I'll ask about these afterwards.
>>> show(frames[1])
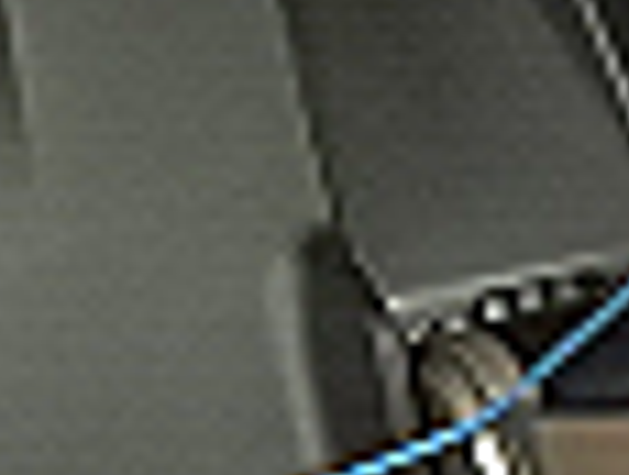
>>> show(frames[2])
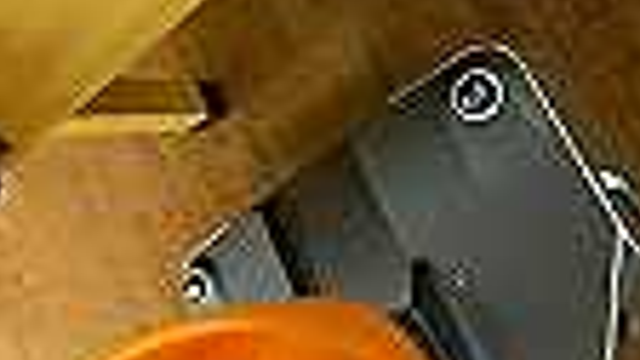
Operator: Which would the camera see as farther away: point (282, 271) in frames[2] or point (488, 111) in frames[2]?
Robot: point (282, 271) in frames[2]
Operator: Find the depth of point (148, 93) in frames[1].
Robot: 0.445 meters
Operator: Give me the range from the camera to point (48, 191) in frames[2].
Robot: 1.565 meters
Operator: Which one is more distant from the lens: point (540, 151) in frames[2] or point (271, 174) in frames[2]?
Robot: point (271, 174) in frames[2]
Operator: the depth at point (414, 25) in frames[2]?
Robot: 0.865 meters
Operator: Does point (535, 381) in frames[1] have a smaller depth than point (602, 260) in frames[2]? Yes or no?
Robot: yes
